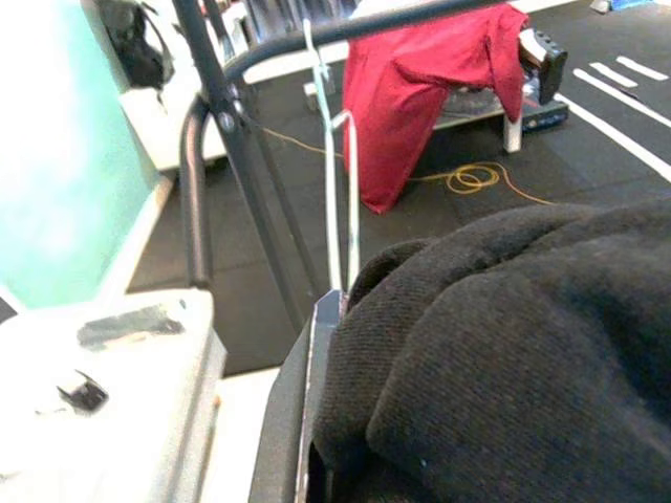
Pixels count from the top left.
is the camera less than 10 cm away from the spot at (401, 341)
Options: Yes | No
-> Yes
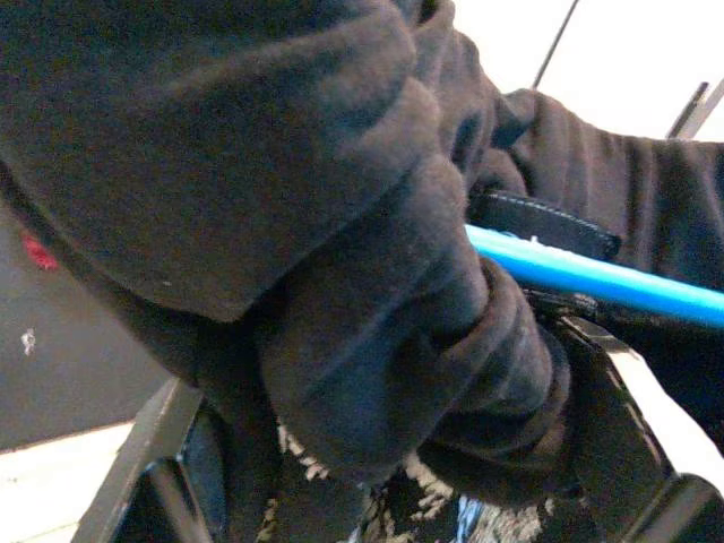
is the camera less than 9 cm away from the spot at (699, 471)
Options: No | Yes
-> Yes
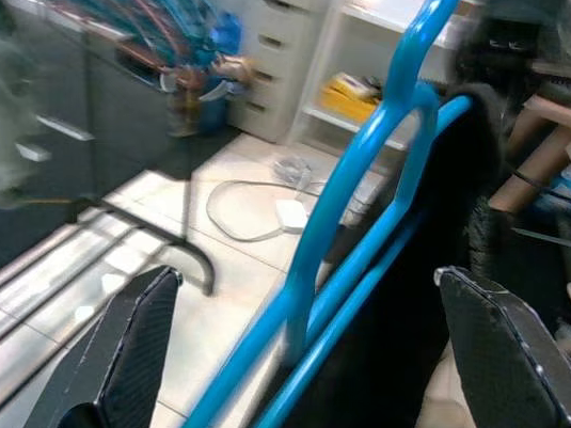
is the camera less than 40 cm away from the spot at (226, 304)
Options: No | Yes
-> No
